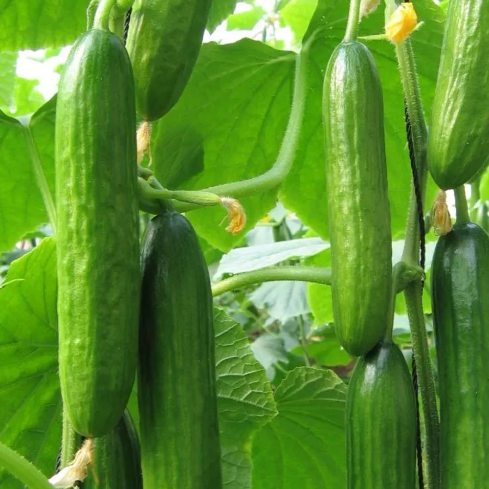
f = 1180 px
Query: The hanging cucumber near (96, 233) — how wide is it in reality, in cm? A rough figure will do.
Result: 3cm.
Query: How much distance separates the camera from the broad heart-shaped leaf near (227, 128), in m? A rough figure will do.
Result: 0.67m.
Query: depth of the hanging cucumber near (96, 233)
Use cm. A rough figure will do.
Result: 43cm.
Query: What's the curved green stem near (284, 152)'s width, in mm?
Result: 8mm.
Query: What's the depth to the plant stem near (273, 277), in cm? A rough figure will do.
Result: 53cm.
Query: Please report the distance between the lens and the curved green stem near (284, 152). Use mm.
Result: 543mm.
